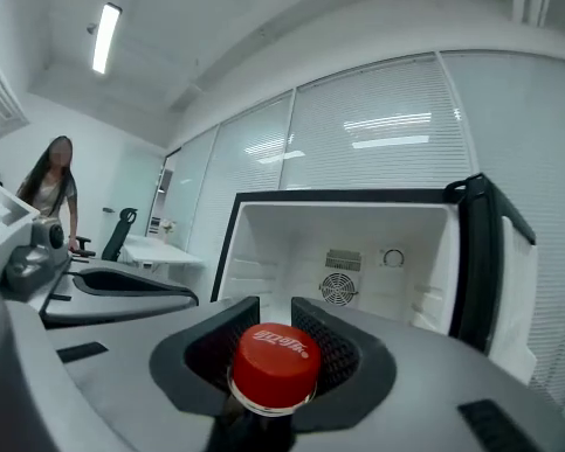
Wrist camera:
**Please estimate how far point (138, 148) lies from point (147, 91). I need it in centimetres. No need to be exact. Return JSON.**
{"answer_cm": 111}

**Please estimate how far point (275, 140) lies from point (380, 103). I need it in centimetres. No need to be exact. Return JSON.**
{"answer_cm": 76}

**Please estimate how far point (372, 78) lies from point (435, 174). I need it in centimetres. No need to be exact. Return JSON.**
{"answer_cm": 73}

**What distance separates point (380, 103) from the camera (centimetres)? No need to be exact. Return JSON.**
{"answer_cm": 79}

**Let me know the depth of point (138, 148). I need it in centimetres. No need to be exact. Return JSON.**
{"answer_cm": 249}

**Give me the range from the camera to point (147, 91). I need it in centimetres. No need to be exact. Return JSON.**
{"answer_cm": 220}

